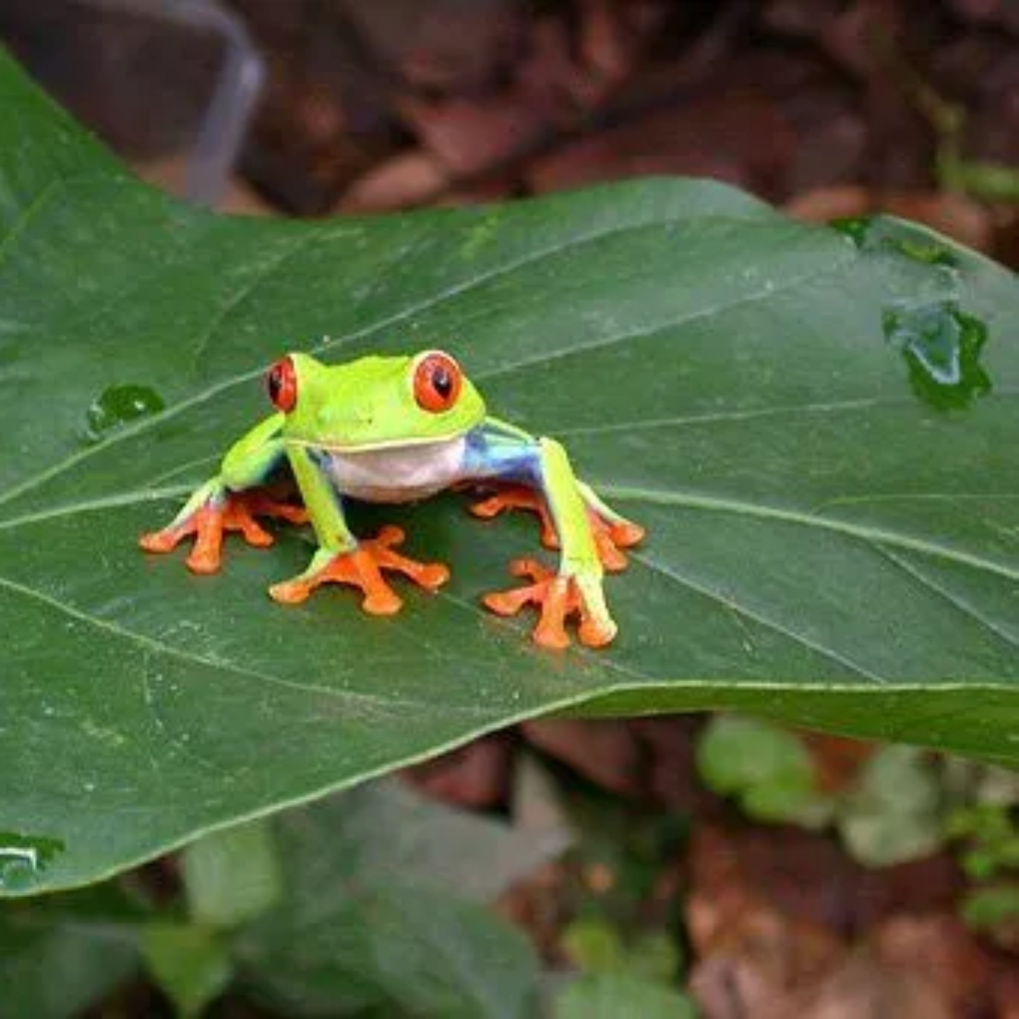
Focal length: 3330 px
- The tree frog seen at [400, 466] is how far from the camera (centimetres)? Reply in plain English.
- Seen from the camera, the tree frog seen at [400, 466] lies at a depth of 31.2 cm.
